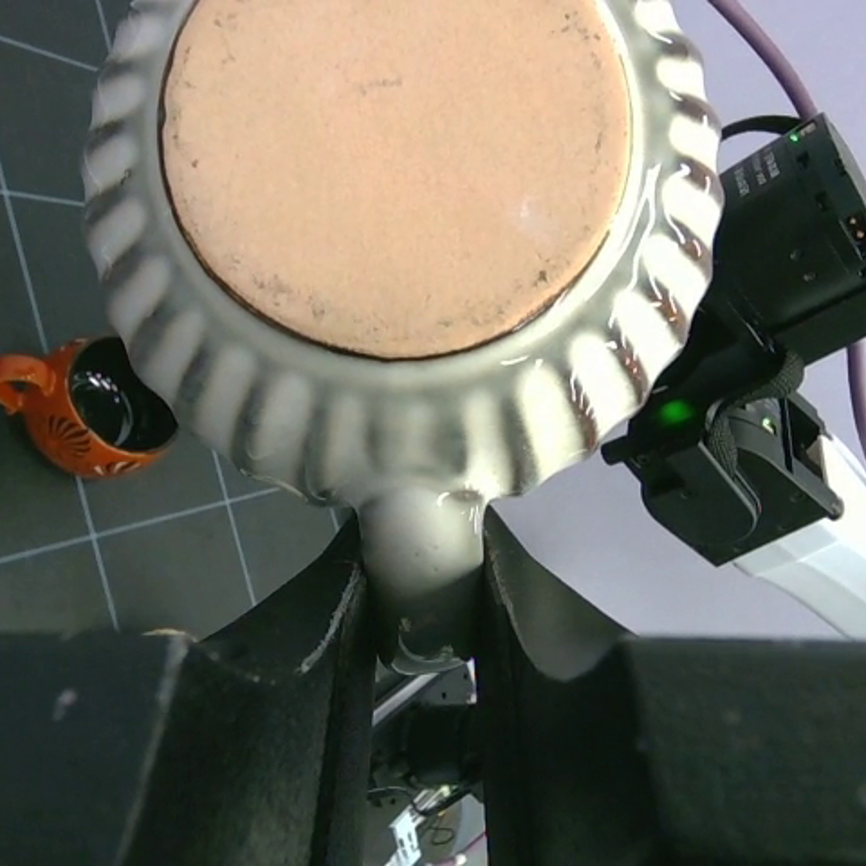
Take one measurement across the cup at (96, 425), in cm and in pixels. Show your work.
True span ~ 7.5 cm
Endpoints: (47, 357), (130, 471)
Span in pixels = sqrt((130 - 47)**2 + (471 - 357)**2) = 141 px
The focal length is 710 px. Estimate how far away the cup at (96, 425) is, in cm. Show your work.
Distance from the camera = focal length * true span / span in pixels = 710 * 7.5 / 141 = 37.8 cm
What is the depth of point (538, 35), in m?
0.092
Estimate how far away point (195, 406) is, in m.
0.093
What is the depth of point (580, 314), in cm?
9.3
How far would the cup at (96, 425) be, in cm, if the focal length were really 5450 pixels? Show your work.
Distance from the camera = focal length * true span / span in pixels = 5450 * 7.5 / 141 = 289.9 cm
